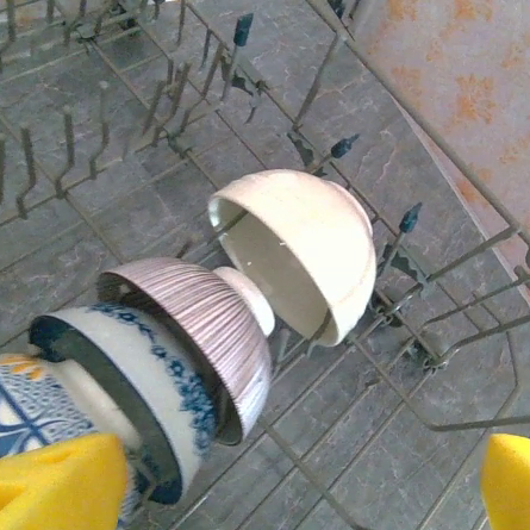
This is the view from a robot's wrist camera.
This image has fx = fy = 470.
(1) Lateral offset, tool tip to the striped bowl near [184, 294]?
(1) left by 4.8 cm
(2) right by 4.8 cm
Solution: 1
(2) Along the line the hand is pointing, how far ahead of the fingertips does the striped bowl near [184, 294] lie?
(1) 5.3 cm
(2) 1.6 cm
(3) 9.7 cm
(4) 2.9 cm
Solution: 3
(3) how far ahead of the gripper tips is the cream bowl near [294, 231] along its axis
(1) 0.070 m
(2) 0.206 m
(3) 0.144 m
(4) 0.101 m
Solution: 3
